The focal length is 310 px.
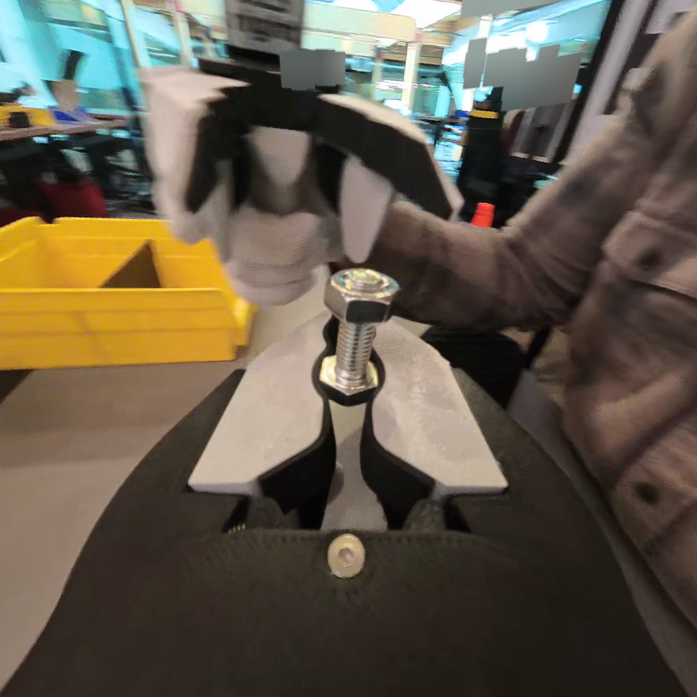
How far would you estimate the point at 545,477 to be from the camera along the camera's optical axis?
2.56 inches

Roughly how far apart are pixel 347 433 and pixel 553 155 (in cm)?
65.9

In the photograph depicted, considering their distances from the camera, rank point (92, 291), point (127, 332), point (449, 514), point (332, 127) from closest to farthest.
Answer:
point (449, 514), point (332, 127), point (92, 291), point (127, 332)

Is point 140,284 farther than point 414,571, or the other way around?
point 140,284

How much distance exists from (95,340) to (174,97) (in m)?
0.33

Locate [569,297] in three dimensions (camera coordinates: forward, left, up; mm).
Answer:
(311, -223, 52)

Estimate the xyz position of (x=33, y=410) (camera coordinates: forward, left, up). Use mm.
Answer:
(299, 300, -59)

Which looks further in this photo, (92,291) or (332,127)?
(92,291)

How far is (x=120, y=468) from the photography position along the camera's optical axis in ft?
0.85

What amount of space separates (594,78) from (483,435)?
0.72m

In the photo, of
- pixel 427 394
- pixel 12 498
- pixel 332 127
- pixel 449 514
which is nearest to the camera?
pixel 449 514

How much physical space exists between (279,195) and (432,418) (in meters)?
0.14

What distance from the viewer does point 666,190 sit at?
20.9cm

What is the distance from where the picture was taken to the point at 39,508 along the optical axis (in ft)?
0.76

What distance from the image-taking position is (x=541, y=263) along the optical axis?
30.0 cm

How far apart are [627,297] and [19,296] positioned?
49.8 cm

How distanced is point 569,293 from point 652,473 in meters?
0.17

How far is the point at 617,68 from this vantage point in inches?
18.51

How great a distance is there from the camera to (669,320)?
0.20 m

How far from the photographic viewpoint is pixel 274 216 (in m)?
0.16

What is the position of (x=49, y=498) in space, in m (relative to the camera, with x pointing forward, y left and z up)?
(0.238, 0.225, -0.113)

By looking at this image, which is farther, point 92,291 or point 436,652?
point 92,291

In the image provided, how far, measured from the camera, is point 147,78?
0.10m
